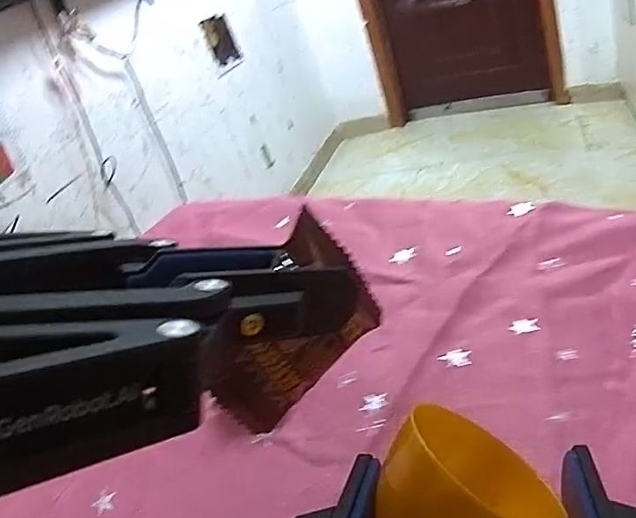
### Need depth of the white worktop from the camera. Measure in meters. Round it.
no white worktop in view

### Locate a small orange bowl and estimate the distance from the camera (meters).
(x=466, y=509), 0.1 metres

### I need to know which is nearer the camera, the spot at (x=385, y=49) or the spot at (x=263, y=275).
the spot at (x=263, y=275)

